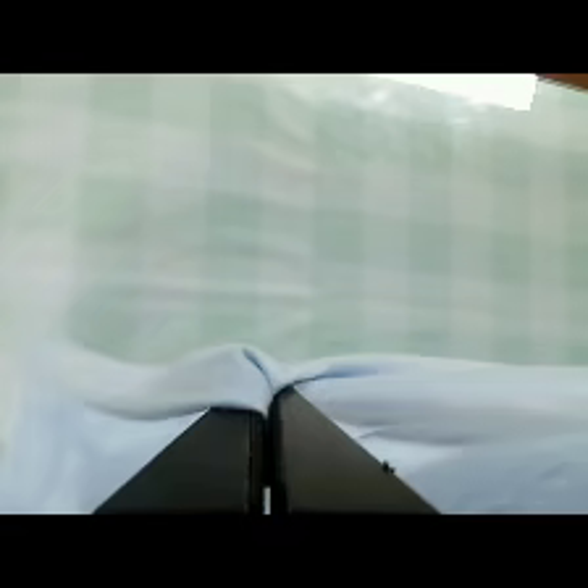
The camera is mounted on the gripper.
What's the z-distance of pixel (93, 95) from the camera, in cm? 37.8
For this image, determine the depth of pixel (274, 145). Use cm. 42.1
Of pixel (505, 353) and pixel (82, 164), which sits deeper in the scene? pixel (505, 353)
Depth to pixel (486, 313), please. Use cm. 47.4
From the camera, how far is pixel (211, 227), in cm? 39.9
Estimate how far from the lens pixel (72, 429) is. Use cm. 35.1
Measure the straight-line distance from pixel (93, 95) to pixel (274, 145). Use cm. 11.8
